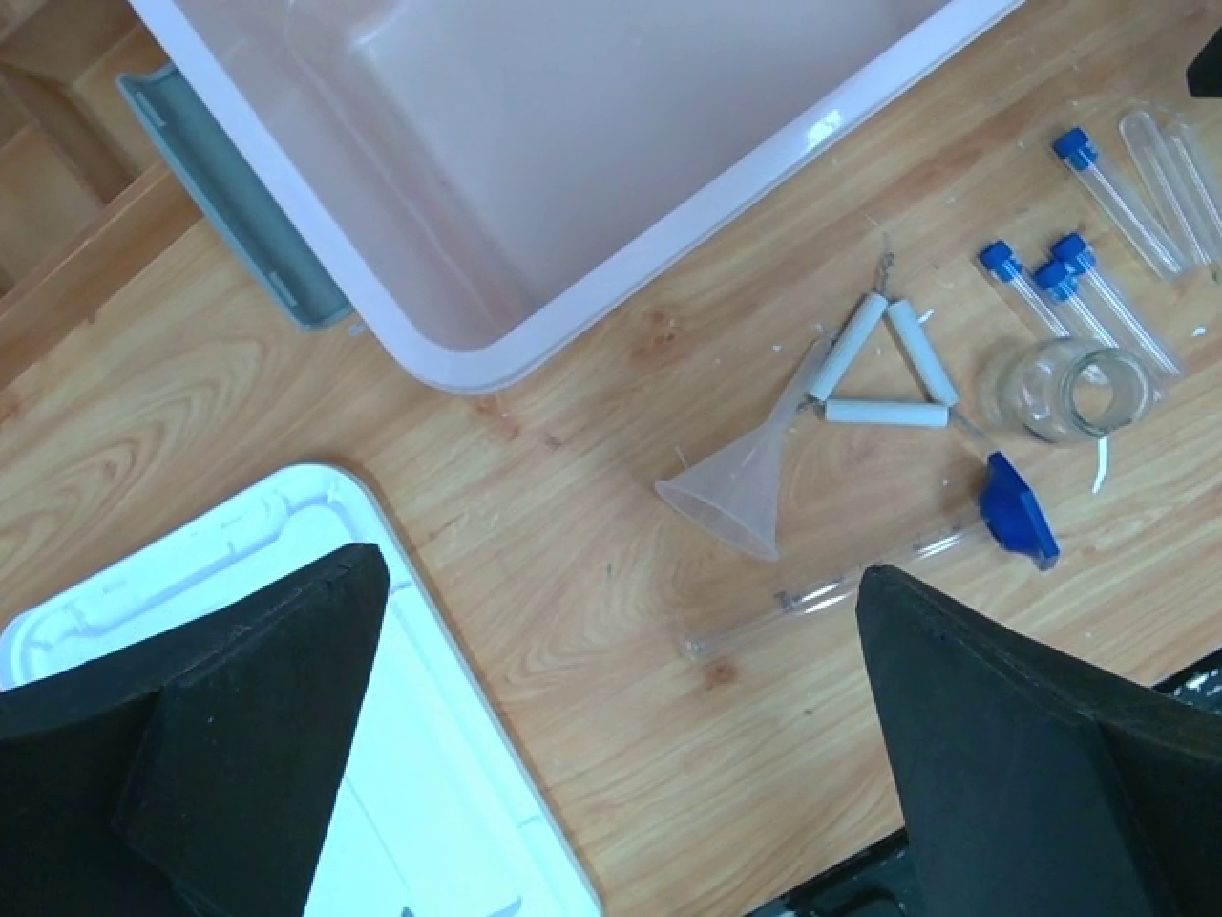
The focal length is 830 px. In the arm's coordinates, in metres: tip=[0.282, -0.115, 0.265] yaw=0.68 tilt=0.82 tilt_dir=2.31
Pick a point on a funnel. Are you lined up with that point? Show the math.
Funnel: at (741, 488)
Where the gripper would land if it went straight down: (661, 477)
Gap right in the picture ≈ 0.036 m
Gap up in the picture ≈ -0.002 m
Picture right, in the arm's axes = (cos(yaw), sin(yaw)) = (cos(0.68), sin(0.68)) = (0.778, 0.629)
Picture up, in the arm's axes = (-sin(yaw), cos(yaw)) = (-0.629, 0.778)
Move = gap right × picture right + gap up × picture up = 0.036 × (0.778, 0.629) + (-0.002) × (-0.629, 0.778) = (0.029, 0.021) m
Goal = tip + move = (0.282, -0.115) + (0.029, 0.021) = (0.311, -0.094) m
Distance to move = √(0.029² + 0.021²) = 0.036 m
Lined up (within 0.02 m)? 0.036 ≥ 0.02, so no
